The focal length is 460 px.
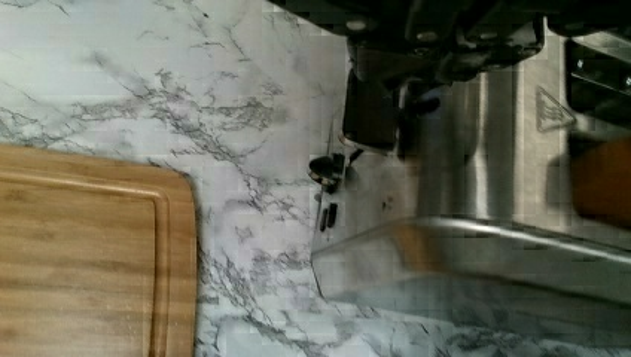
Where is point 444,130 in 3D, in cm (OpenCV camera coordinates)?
(5.3, -1.9, 20.1)

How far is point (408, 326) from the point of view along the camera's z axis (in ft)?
1.157

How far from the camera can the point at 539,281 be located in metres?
0.191

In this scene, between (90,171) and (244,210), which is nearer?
(90,171)

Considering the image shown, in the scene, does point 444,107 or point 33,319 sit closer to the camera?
point 444,107

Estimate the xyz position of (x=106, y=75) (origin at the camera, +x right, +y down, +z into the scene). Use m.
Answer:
(-0.160, -0.073, 0.341)

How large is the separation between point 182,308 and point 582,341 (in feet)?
0.992

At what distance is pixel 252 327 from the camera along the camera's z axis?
0.319 m

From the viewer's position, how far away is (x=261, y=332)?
12.60 inches

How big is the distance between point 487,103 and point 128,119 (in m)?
0.253

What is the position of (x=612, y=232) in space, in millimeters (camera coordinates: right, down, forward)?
(122, 25, 193)

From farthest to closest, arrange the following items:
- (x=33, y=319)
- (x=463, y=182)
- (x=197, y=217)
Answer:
(x=197, y=217), (x=33, y=319), (x=463, y=182)

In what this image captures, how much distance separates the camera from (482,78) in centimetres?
19.9

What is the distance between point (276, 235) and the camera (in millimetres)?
342

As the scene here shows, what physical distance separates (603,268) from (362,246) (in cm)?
10.8

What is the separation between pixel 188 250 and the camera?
0.304 meters

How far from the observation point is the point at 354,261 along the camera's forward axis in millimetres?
250

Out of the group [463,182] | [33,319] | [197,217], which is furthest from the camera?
[197,217]

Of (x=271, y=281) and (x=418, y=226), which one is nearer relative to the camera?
(x=418, y=226)

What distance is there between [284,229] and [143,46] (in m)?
0.179

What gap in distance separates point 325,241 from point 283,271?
60 millimetres

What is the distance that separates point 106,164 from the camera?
30.5 cm

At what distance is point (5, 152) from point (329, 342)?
0.249 m
